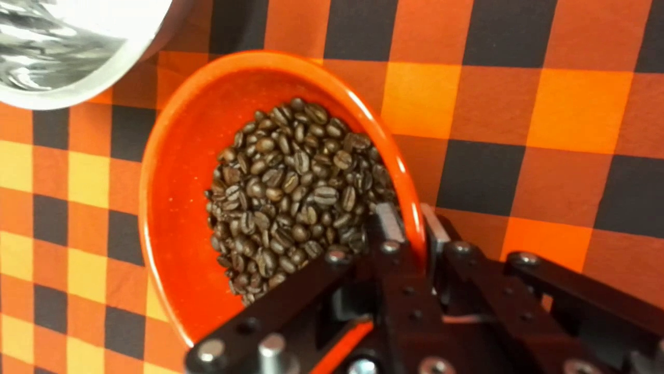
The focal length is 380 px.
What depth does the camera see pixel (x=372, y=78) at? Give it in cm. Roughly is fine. 23 cm.
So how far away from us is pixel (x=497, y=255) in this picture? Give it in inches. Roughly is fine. 9 in.
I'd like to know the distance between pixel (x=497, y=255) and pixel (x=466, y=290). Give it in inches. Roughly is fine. 5 in.
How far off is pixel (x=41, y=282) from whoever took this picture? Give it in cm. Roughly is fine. 34 cm.
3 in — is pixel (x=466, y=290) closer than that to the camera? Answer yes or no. No.
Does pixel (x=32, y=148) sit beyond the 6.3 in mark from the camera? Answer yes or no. Yes.
